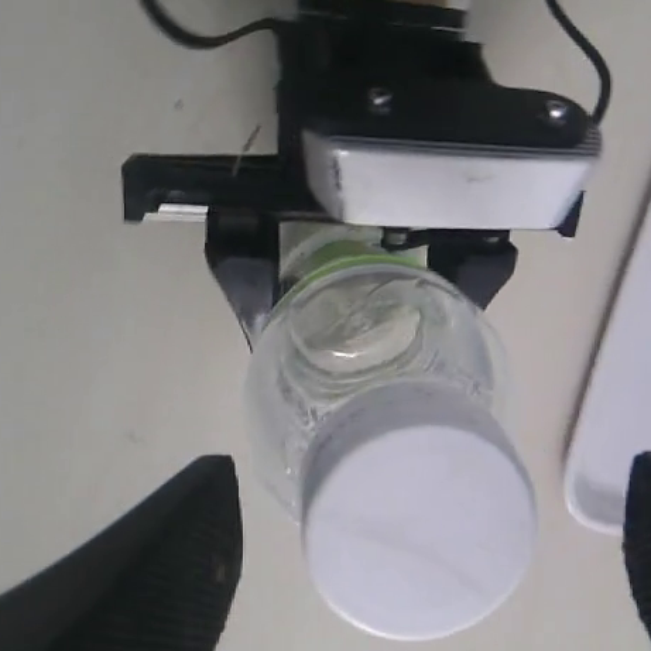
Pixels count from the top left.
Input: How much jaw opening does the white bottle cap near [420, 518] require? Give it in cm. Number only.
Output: 4.1
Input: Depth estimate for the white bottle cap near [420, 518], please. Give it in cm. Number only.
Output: 12.1
